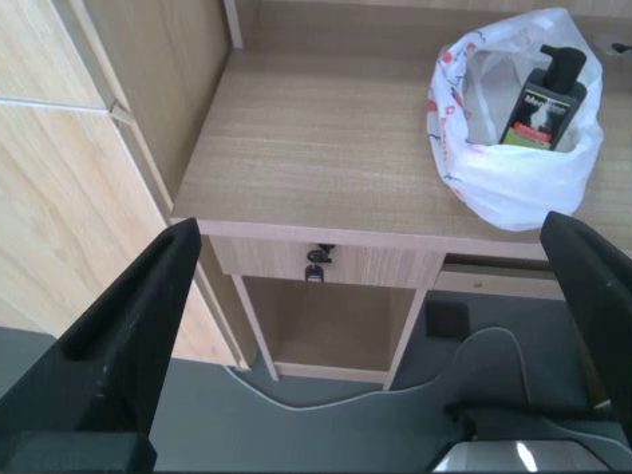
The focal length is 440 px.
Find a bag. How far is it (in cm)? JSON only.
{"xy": [513, 181], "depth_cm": 43.4}
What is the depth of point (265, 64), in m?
0.647
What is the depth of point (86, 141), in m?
0.465
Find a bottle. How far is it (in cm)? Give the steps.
Position in the image: (552, 94)
Edge pixels: (523, 88), (575, 113)
Size in the image = √((575 − 523)² + (113 − 88)²) = 58 px
Actual size ≈ 6.0 cm
Depth = focal length × actual size ÷ size in the image = 440 × 6.0 ÷ 58 = 45.5 cm
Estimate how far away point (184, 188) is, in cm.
51.5
